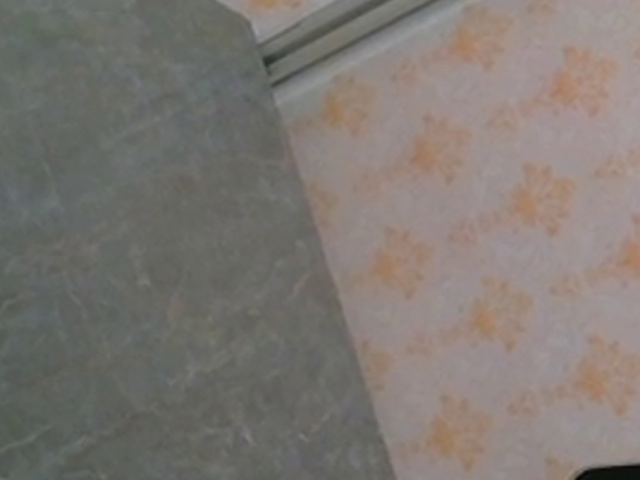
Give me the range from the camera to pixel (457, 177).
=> It's about 73.3cm away.
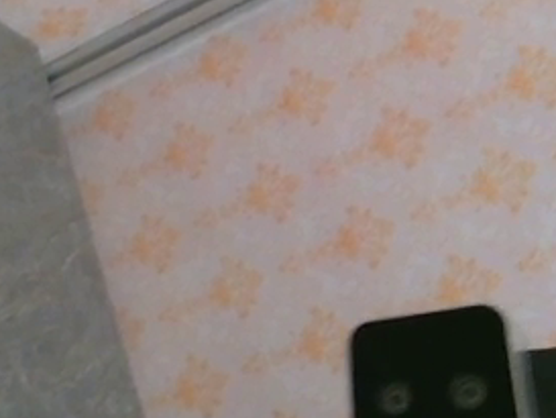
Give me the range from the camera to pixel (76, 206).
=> It's about 70.7cm away.
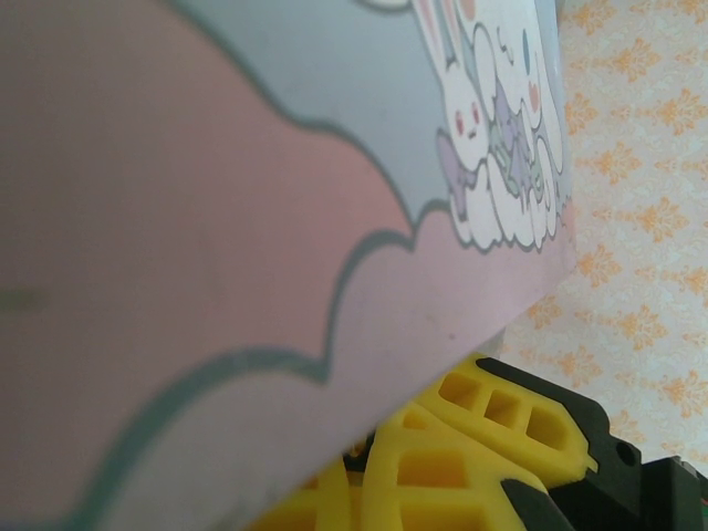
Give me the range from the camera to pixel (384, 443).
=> It's about 7.4cm away.
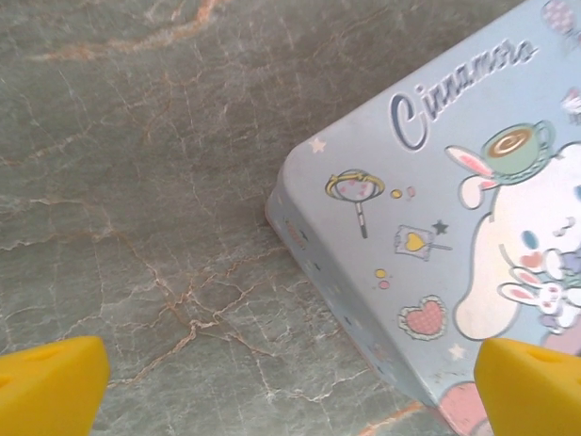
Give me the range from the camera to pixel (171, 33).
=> It's about 21.3cm away.
